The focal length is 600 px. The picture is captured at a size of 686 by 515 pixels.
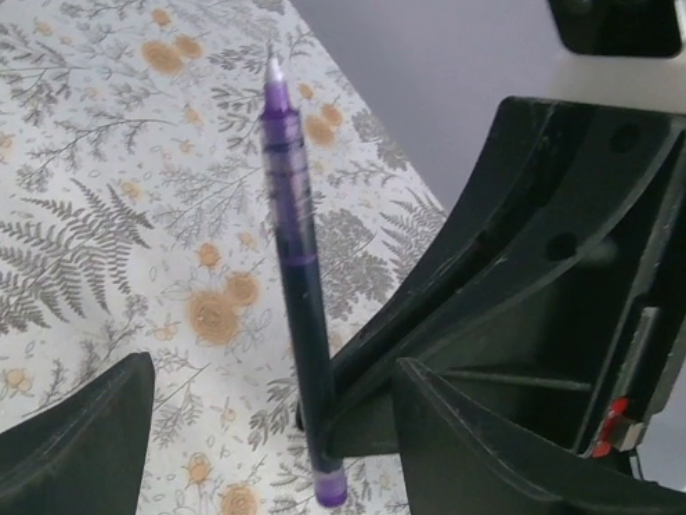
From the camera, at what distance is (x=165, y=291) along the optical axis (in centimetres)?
44.0

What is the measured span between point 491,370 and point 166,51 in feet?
1.654

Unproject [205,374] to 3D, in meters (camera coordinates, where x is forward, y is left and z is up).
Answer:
(0.428, 0.102, -0.086)

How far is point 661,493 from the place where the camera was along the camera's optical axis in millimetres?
71

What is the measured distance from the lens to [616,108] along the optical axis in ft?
0.567

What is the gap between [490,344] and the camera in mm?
169

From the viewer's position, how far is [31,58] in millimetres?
463

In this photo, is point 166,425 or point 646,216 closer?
point 646,216

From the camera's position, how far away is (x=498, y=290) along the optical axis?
0.162 m

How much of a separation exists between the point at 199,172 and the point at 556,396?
40.5 centimetres

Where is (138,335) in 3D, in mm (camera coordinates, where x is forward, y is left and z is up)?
(409, 145, -56)

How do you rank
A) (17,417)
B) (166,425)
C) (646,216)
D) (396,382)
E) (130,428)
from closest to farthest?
(130,428) → (396,382) → (646,216) → (17,417) → (166,425)

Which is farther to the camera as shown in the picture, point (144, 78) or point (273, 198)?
point (144, 78)

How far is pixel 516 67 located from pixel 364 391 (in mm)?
640

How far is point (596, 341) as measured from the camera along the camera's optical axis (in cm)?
17.4

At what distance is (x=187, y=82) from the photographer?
1.850 feet

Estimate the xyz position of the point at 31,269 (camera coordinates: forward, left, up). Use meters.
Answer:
(0.383, 0.211, -0.008)

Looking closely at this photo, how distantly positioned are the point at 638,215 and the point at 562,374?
49 mm

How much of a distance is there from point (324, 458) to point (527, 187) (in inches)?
3.92

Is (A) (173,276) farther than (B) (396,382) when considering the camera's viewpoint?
Yes

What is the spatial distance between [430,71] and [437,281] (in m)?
0.638

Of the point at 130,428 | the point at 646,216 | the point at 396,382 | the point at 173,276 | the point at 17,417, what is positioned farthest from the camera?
the point at 173,276

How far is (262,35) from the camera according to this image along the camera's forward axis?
0.677 meters
